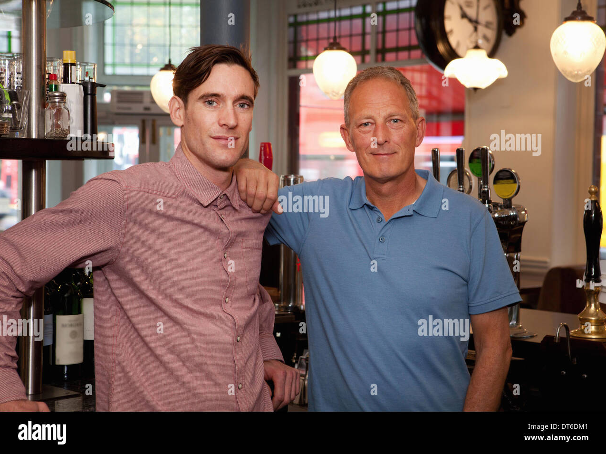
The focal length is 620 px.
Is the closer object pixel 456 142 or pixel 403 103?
pixel 403 103

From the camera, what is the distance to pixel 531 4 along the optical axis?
4812mm

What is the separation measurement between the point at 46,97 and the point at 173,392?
894 mm

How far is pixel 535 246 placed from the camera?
4902mm

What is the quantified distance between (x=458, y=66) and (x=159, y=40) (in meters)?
4.33

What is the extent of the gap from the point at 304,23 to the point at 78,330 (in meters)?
5.70

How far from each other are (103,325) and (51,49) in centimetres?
643

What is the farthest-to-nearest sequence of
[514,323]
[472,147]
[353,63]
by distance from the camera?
[472,147] → [353,63] → [514,323]

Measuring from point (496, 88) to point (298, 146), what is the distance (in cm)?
260

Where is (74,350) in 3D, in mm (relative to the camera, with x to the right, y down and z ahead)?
(-631, 341, 1716)

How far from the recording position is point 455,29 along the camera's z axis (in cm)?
475

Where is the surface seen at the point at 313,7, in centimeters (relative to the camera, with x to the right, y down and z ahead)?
(11, -236, 668)

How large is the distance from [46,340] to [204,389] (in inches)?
26.5

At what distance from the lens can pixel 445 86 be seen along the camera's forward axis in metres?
5.80

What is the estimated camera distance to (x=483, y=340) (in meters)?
1.54

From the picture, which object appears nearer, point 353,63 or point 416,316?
point 416,316

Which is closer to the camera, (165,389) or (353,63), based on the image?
(165,389)

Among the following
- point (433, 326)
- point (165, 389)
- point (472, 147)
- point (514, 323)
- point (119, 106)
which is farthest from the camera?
point (119, 106)

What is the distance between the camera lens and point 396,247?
1519mm

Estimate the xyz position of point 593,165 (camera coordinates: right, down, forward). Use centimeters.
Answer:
(231, -49, 494)

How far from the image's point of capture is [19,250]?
115 centimetres

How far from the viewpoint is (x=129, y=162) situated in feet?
23.5

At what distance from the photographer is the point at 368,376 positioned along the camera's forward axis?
1.48 m
